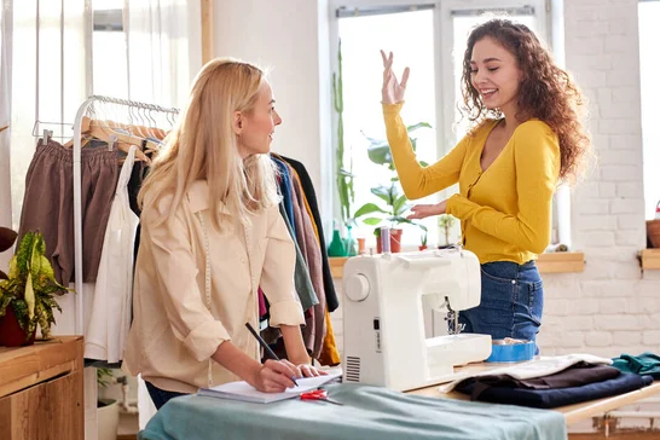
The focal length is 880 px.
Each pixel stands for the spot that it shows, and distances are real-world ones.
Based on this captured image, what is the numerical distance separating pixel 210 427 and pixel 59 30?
1.89 meters

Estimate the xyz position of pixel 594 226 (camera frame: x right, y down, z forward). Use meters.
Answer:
(1.32, 0.03, 4.40)

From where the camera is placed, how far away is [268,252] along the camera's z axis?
2250 millimetres

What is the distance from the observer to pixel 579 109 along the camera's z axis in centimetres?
278

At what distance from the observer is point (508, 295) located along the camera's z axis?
2362mm

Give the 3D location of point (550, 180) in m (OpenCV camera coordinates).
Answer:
(0.59, -0.10, 2.33)

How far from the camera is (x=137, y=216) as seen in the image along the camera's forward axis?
264cm

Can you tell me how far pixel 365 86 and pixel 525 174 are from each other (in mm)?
2706

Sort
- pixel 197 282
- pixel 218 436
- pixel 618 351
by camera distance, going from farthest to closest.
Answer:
1. pixel 618 351
2. pixel 197 282
3. pixel 218 436

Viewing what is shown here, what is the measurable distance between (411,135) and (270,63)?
862 mm

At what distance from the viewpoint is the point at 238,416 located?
1.53 m

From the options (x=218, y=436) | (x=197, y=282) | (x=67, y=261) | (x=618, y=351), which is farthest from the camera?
(x=618, y=351)

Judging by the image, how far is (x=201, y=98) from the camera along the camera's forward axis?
2.21m

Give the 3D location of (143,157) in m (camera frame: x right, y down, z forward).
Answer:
(-0.58, -0.19, 2.72)

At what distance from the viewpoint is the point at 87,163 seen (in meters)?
2.72

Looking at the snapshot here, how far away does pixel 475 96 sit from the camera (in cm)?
270

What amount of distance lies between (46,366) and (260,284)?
22.1 inches

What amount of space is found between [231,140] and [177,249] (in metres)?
0.32

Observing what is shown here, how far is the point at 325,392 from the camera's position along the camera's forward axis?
1.65 meters

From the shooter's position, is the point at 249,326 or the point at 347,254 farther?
the point at 347,254

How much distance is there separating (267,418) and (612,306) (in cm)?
326

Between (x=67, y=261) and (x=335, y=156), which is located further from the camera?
(x=335, y=156)

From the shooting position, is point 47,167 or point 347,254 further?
point 347,254
